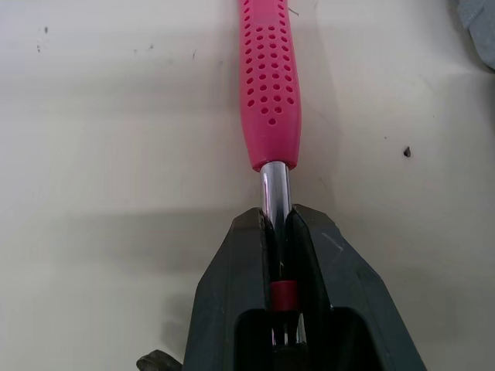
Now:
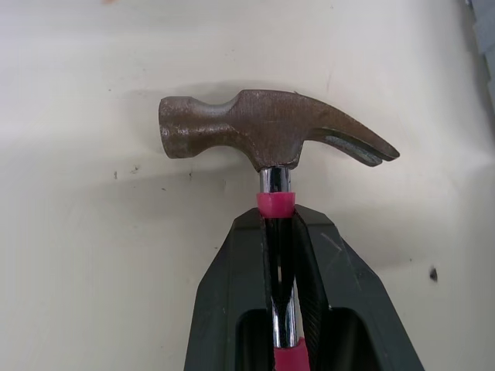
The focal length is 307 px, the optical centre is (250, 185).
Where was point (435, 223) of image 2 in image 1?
[410, 113]
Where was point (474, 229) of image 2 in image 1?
[447, 120]
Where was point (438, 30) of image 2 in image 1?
out of view
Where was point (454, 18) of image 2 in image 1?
out of view
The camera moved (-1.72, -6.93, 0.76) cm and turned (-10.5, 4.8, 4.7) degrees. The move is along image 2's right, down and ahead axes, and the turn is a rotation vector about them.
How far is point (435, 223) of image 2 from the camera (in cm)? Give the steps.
In image 1: (410, 113)
Lens distortion: small
Without the rotation = (410, 113) rotated by (10.5, -4.8, -4.7) degrees = (379, 42)
Parallax in y = 42 - 223 = -181 px
Pixels from centre = 42 - 185 = -143 px
Depth = (focal length × move down - pixels from centre × move ahead) / parallax = (307 × (-6.93) - (-143) × 0.76) / (-181) = (-2127.51 - (-108.68)) / (-181) = -2018.83 / (-181) = 11.2 cm
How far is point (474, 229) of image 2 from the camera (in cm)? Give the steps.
In image 1: (447, 120)
Lens distortion: small
Without the rotation = (447, 120) rotated by (10.5, -4.8, -4.7) degrees = (415, 47)
Parallax in y = 47 - 229 = -182 px
Pixels from centre = 47 - 185 = -138 px
Depth = (focal length × move down - pixels from centre × move ahead) / parallax = (307 × (-6.93) - (-138) × 0.76) / (-182) = (-2127.51 - (-104.88)) / (-182) = -2022.63 / (-182) = 11.1 cm
